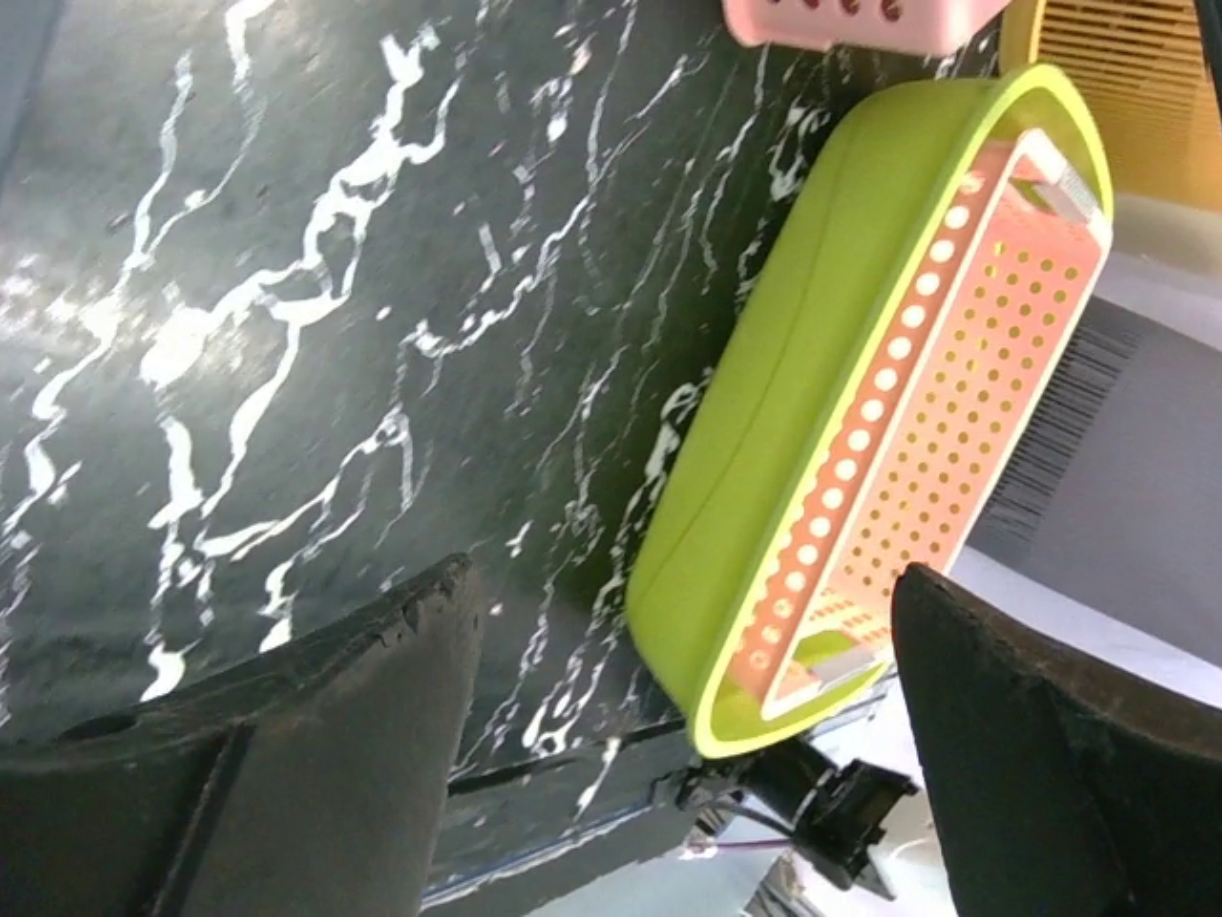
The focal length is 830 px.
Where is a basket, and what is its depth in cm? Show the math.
Location: (946, 237)
Edges: (695, 744), (1033, 67)
Span in the image = √((1033 − 695)² + (744 − 67)²) = 757 px
Actual span ≈ 31.9 cm
Depth = focal length × actual span / span in the image = 830 × 31.9 / 757 = 35.0 cm
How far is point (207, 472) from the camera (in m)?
0.23
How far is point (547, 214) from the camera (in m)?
0.28
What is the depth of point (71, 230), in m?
0.18
